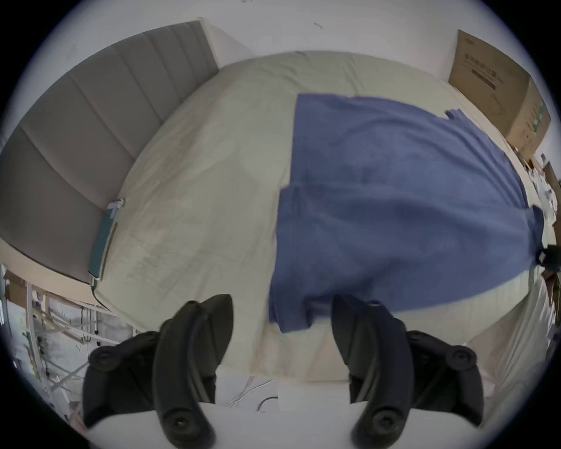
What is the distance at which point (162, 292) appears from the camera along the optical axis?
156 mm

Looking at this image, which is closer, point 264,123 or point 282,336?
point 282,336

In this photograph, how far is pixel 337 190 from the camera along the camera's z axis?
17.1cm

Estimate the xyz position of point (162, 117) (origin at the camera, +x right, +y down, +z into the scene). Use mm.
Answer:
(-371, -338, 373)

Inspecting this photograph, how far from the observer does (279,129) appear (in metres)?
0.24

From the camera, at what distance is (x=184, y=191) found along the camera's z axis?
0.21 m

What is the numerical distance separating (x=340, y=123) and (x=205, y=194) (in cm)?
22.4

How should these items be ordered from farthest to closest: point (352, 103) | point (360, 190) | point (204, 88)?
point (204, 88) → point (352, 103) → point (360, 190)

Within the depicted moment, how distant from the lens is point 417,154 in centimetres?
17.9

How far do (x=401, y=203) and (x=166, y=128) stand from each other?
0.54 m

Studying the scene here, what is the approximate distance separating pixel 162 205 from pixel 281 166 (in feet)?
0.60

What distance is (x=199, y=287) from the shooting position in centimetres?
15.4

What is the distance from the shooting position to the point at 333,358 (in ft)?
0.35

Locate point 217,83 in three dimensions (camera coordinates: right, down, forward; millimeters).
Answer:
(-226, -506, 440)

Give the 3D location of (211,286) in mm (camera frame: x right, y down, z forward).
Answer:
(-69, 62, 153)

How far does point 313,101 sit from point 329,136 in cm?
12.2

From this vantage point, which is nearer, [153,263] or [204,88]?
[153,263]

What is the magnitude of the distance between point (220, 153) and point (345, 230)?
209 millimetres

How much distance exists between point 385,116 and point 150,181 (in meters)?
0.44

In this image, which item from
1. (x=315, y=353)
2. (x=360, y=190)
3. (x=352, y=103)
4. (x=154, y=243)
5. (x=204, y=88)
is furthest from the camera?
(x=204, y=88)

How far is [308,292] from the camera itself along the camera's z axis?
148mm

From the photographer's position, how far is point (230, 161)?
0.22 meters
